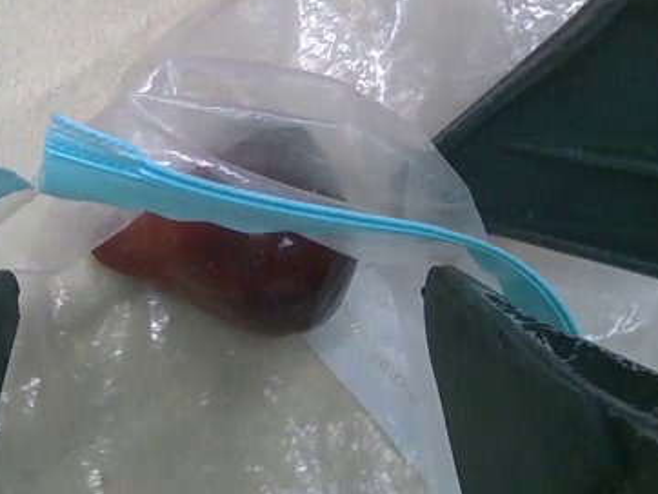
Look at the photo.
- tool tip to the dark purple plum (centimeters): 1.6
